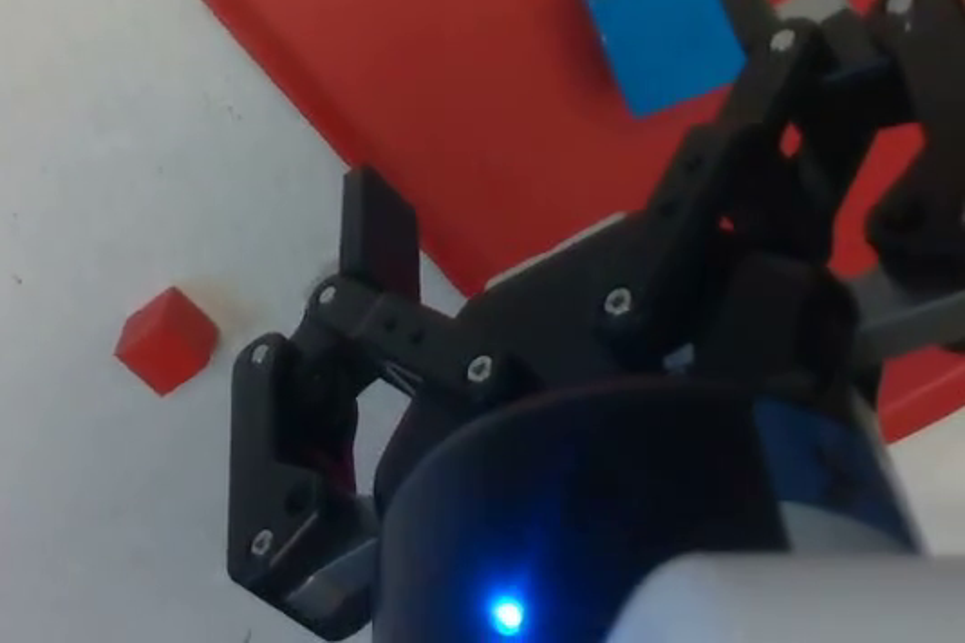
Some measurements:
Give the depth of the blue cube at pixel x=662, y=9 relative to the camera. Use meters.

0.370 m

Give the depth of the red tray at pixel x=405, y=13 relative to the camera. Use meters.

0.421 m

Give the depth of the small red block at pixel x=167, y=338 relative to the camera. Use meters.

0.465 m

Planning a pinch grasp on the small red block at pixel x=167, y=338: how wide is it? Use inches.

1.5 in

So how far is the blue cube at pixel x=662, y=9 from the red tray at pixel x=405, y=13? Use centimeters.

10.0 cm

